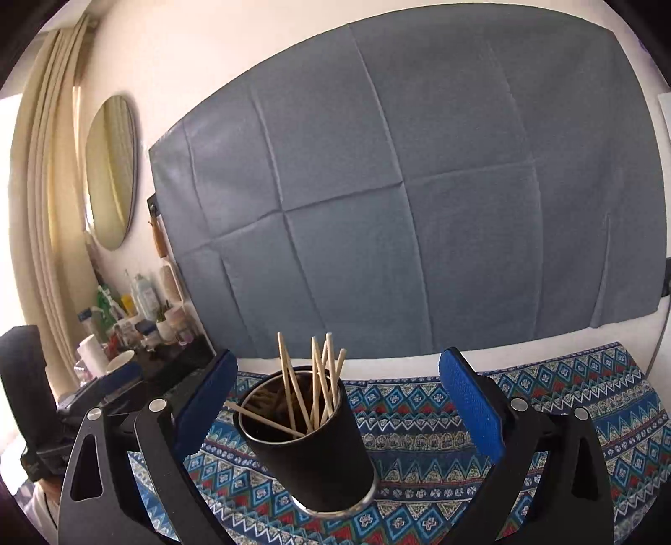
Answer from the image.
the cup at (x=308, y=449) depth from viewpoint (inches):
6.6
point (x=368, y=415) depth (inches):
14.0
point (x=434, y=222) distance from lens (inches):
13.9
measured depth of point (x=279, y=185) (inches):
16.4
point (x=292, y=185) camera depth (inches):
16.1
point (x=335, y=389) depth from viewpoint (inches):
8.4
